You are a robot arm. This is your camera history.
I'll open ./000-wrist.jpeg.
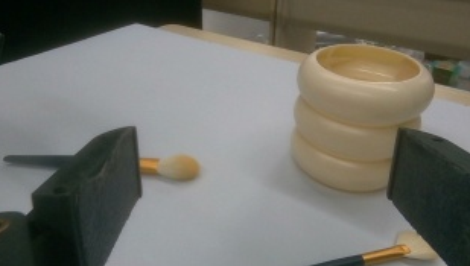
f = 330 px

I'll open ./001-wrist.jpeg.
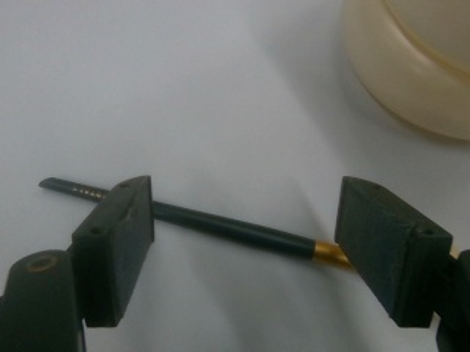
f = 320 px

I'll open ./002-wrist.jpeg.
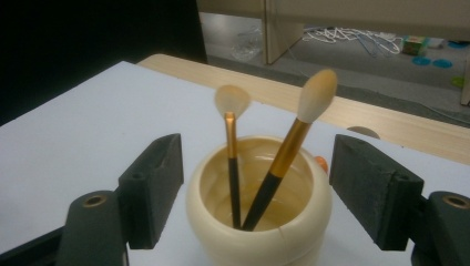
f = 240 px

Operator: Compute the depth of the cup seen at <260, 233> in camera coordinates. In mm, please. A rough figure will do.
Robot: approx. 140 mm
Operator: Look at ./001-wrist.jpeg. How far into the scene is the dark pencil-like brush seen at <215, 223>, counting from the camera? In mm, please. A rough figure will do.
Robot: approx. 121 mm
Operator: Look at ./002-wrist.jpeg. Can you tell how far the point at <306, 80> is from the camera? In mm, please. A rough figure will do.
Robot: approx. 1609 mm
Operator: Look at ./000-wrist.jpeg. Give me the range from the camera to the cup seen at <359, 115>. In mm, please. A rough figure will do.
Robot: approx. 236 mm
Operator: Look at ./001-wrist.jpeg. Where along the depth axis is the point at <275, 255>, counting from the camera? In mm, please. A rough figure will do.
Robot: approx. 122 mm
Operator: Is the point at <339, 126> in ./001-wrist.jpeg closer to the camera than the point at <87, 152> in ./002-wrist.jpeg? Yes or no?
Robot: yes
